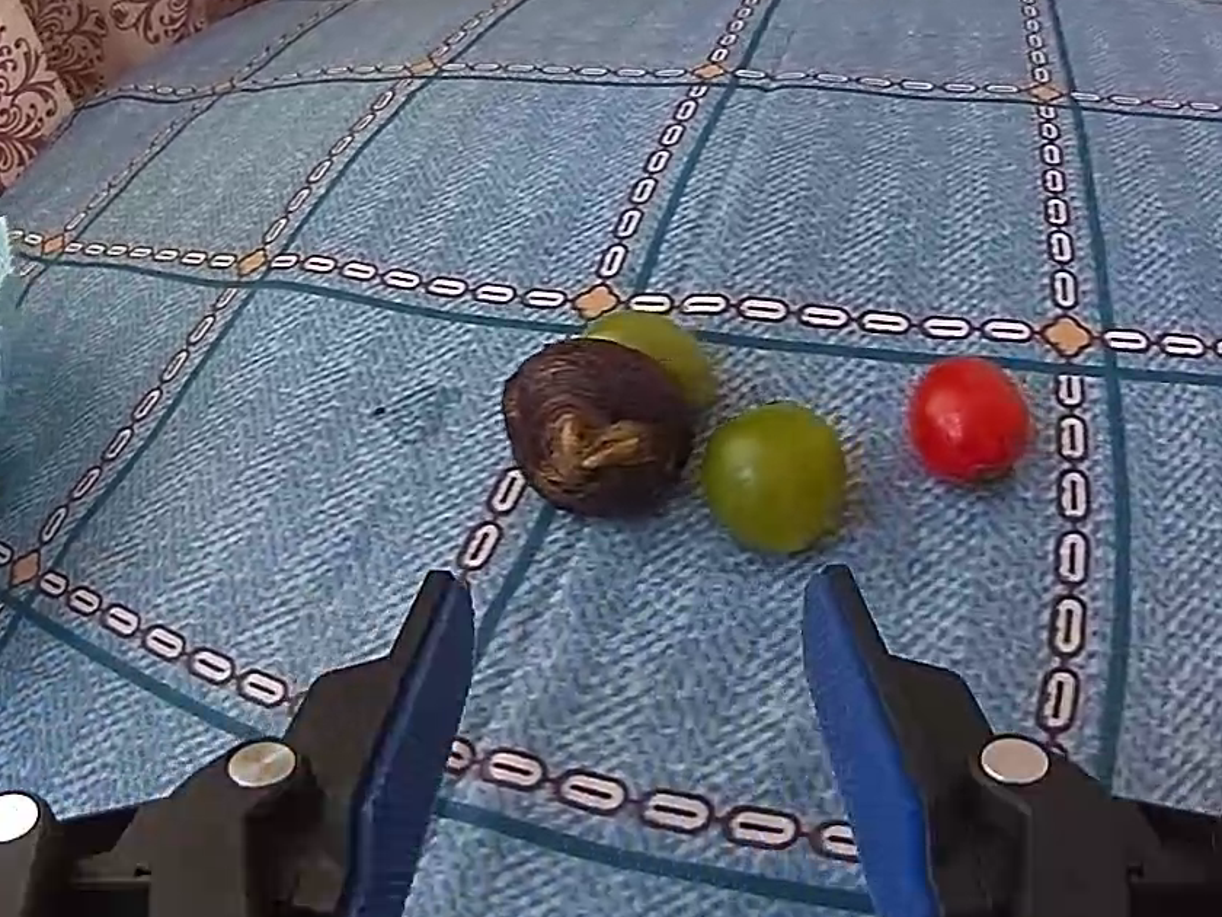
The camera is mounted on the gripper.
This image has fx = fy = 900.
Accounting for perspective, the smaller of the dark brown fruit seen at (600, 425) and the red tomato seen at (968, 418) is the red tomato.
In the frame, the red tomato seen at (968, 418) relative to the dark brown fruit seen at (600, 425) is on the right.
